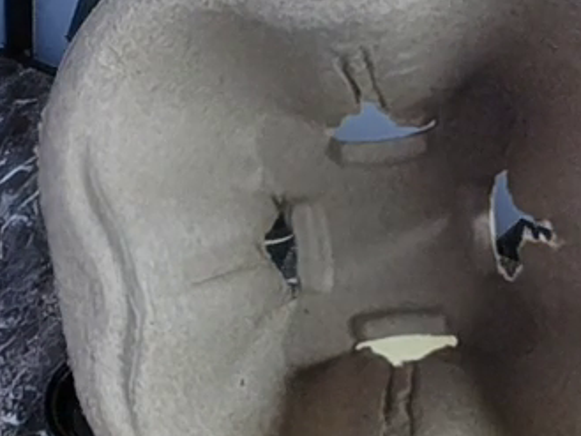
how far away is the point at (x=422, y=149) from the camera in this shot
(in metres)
roughly 0.111 metres
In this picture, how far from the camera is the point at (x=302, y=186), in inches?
roughly 4.6 inches
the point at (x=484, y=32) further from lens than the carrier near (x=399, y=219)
no
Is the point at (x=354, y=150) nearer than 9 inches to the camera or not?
yes
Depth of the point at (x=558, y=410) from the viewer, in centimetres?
roughly 8.9 centimetres
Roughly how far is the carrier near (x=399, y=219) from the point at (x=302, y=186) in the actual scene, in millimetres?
roughly 20 millimetres
